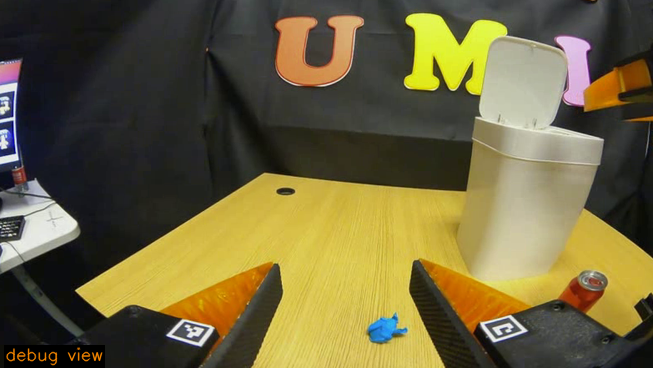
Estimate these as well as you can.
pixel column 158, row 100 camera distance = 656 millimetres.
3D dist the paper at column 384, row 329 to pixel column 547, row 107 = 514 millimetres.
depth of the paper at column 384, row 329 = 255 millimetres.
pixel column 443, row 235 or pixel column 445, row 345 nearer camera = Pixel column 445, row 345.
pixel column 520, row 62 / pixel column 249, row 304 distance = 555 millimetres.
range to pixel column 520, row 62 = 346 millimetres.
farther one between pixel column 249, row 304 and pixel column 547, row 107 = Pixel column 547, row 107.
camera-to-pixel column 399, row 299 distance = 329 millimetres.
